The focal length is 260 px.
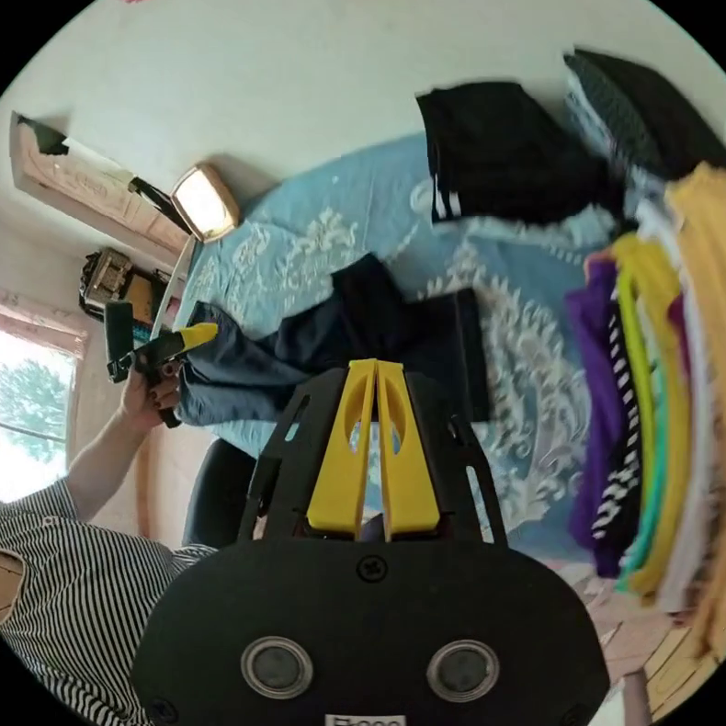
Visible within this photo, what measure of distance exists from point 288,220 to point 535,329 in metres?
0.75

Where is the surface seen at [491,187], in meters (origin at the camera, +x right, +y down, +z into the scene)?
(0.186, -0.262, 0.304)

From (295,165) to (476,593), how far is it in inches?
42.30

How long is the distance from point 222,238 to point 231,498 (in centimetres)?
104.9

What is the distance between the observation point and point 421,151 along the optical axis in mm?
520

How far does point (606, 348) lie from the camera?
223 mm

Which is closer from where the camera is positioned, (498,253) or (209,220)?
(498,253)

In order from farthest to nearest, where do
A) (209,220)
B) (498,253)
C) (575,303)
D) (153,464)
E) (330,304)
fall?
1. (153,464)
2. (209,220)
3. (330,304)
4. (498,253)
5. (575,303)

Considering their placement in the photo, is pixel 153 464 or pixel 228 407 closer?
pixel 228 407

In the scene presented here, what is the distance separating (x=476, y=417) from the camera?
0.33 m

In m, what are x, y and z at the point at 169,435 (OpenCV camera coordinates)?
(-1.938, 0.697, 2.109)

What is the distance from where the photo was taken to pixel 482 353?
34.9 centimetres

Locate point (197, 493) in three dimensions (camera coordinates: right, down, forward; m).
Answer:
(-0.432, 0.329, 0.539)

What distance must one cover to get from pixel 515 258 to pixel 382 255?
254 mm

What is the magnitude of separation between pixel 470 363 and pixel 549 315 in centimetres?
13.7

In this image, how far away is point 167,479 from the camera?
1.98 meters

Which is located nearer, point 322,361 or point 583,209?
point 583,209

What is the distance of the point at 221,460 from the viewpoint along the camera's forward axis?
0.60 meters

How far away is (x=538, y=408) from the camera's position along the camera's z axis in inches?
11.42

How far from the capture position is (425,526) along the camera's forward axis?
57 millimetres

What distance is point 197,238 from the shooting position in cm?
110.4

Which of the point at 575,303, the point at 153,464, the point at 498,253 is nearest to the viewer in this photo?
the point at 575,303

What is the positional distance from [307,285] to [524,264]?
463 millimetres
